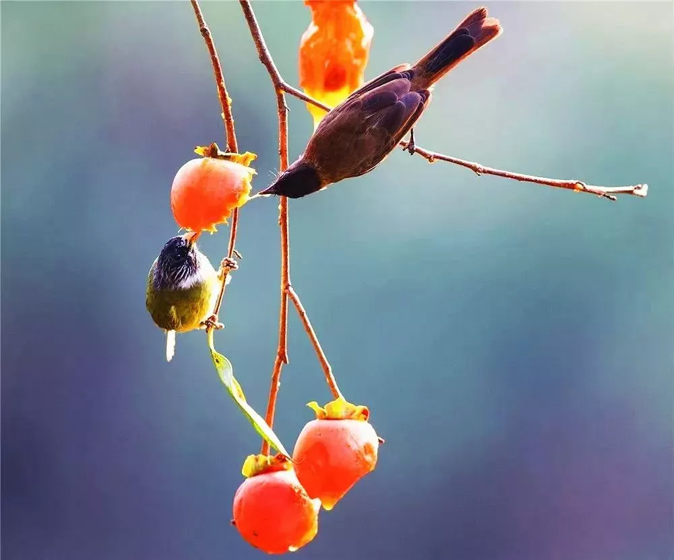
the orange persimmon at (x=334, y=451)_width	1.8 inches.
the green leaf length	3.0 inches.
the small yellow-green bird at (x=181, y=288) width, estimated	1.7 inches.
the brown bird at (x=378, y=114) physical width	1.8 inches.
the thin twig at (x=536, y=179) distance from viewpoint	20.1 inches.
